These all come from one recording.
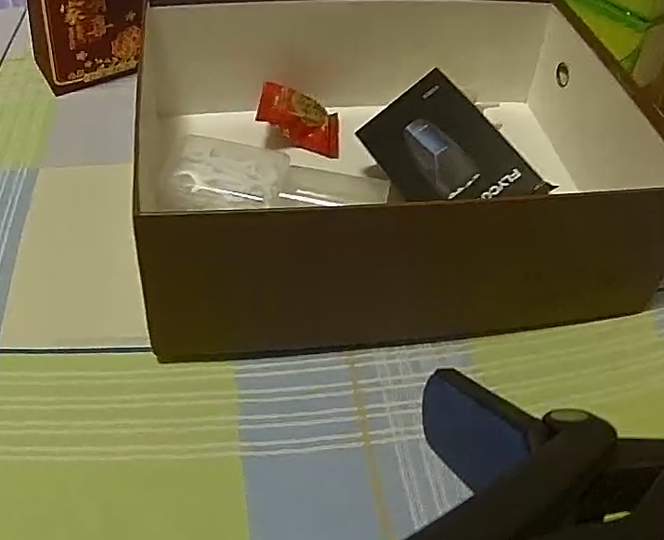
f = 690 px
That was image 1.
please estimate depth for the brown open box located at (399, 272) 37.4 centimeters
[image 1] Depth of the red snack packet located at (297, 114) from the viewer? 52.0 centimeters
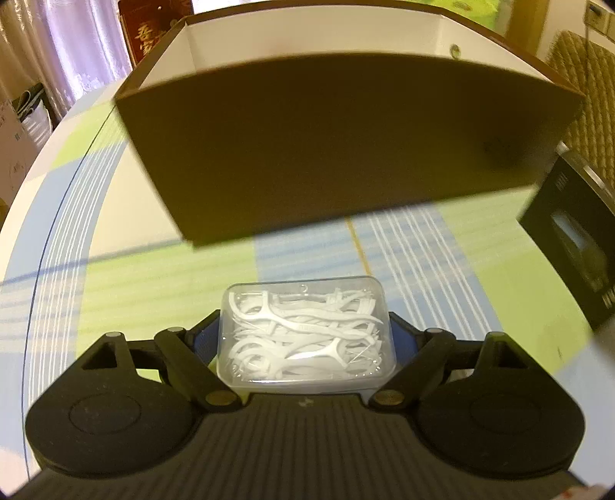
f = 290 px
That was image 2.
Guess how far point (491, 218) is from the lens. 20.2 centimeters
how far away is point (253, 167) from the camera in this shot 14.1 centimeters
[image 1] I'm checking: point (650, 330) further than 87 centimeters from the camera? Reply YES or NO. NO
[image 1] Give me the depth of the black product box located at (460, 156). 45.1 centimeters
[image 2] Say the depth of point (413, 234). 19.5 centimeters
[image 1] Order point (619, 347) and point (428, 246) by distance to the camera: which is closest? point (428, 246)
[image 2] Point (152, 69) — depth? 13.8 centimeters
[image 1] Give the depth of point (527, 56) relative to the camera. 57.3 centimeters
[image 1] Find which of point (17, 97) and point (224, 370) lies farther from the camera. point (17, 97)
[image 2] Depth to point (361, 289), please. 14.1 centimeters
